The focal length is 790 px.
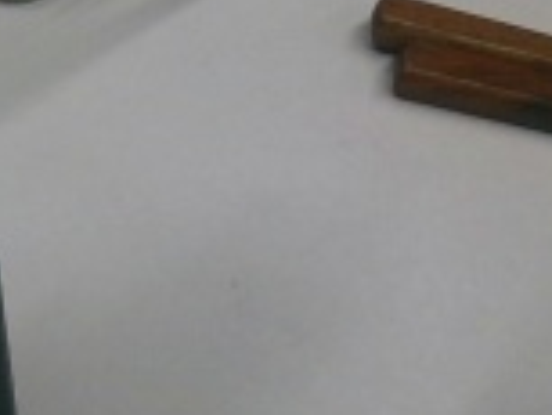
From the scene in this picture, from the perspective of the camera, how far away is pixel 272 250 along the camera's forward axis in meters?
0.170

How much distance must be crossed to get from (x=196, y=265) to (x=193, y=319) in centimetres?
1.3

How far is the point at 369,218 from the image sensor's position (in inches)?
7.02

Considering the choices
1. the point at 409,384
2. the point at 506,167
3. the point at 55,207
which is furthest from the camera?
the point at 506,167

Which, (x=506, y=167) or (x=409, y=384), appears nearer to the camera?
(x=409, y=384)

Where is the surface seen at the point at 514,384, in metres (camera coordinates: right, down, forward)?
(0.048, 0.035, 0.152)

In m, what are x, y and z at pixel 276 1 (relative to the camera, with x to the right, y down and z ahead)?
(0.000, -0.060, 0.232)

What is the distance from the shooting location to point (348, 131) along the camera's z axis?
0.198 m

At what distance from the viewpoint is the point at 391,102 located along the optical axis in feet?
0.678

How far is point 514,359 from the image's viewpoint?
15.6 cm

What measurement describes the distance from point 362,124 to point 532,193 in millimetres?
46

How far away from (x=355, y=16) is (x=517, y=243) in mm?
90

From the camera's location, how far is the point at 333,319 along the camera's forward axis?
0.159 metres

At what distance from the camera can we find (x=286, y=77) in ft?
0.688

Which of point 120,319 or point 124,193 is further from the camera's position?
point 124,193

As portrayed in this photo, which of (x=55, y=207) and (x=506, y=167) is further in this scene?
(x=506, y=167)

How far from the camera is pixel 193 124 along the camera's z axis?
0.194m

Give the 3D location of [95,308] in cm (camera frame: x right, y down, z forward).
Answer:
(-3.5, 2.0, 15.6)

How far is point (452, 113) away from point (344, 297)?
6.9 cm

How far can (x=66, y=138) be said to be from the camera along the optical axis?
0.186 meters

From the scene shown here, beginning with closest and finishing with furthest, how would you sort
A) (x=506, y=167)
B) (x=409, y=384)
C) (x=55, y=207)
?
(x=409, y=384)
(x=55, y=207)
(x=506, y=167)

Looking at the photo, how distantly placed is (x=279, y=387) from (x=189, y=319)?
0.023 metres
